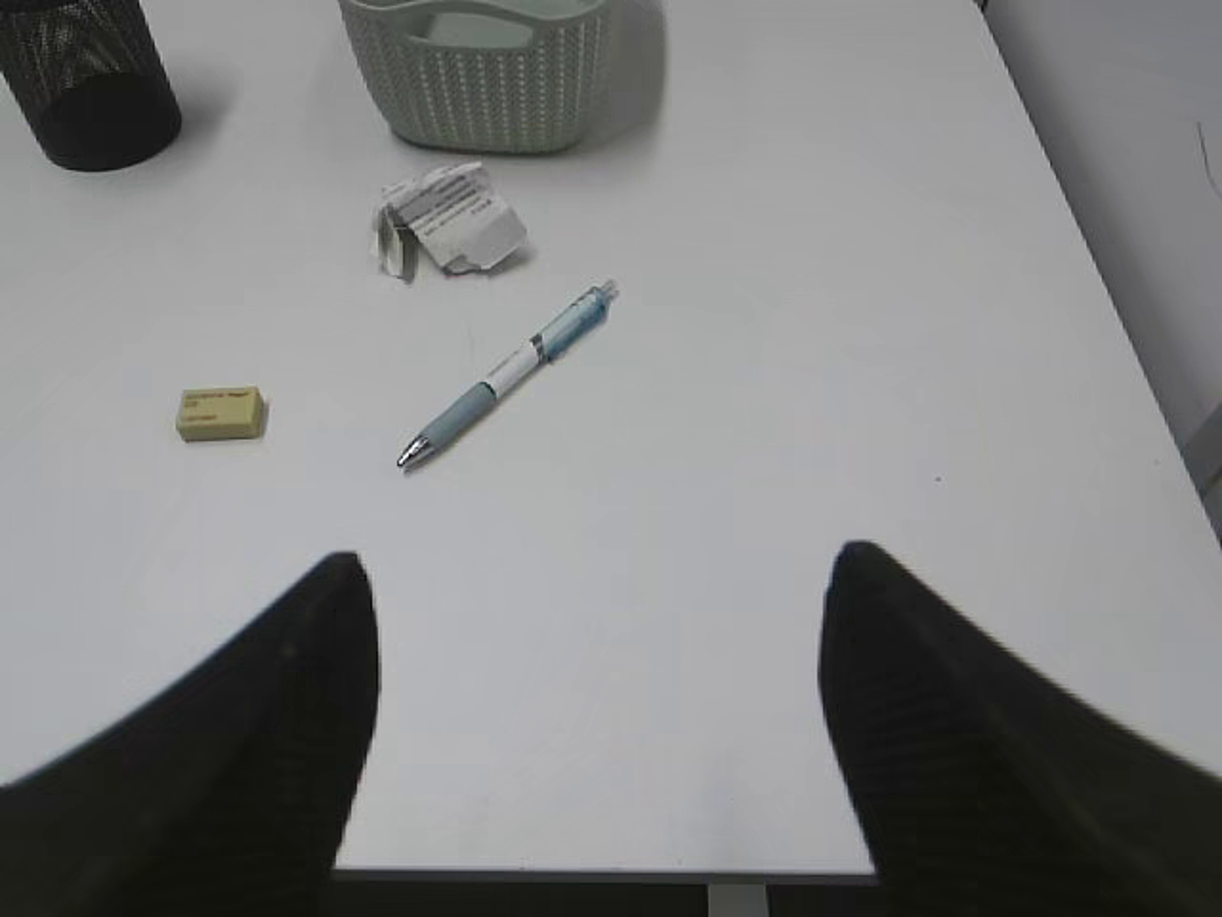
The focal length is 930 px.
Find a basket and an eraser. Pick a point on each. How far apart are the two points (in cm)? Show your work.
Basket: pixel (464, 75), depth: about 48.3 cm
Eraser: pixel (214, 411), depth: about 40.4 cm
Gap in the image plane: about 19.8 cm
Depth gap = 48.3 - 40.4 = 7.9 cm
Distance = sqrt(gap in the image plane^2 + depth gap^2) = sqrt(19.8^2 + 7.9^2) = 21.3 cm
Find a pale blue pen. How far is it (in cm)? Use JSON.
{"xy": [587, 314], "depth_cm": 45.1}
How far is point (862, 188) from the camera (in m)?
0.524
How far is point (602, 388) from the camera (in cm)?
43.1
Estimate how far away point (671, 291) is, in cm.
47.1
